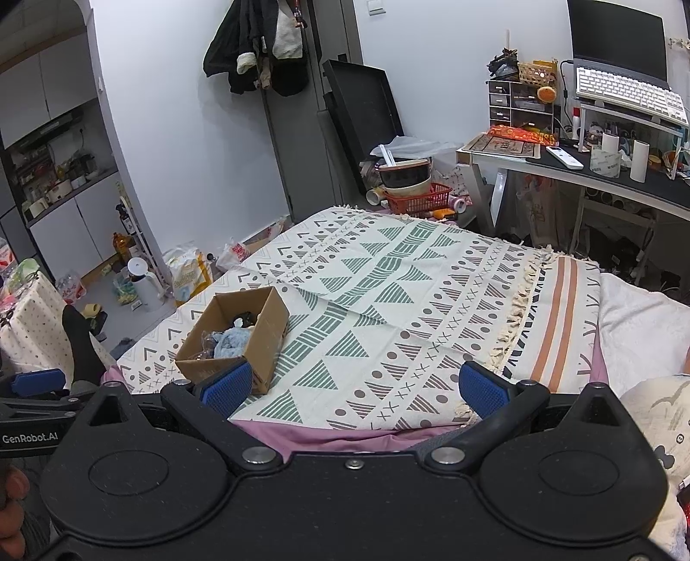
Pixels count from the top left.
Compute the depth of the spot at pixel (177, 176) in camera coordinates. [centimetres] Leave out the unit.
144
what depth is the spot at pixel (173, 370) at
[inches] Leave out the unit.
24
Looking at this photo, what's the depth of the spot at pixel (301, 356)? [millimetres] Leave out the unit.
575
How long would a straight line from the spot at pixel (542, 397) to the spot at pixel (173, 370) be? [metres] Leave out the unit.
0.72
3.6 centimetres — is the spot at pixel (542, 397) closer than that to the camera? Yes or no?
no
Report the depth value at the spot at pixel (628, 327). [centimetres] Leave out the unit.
47
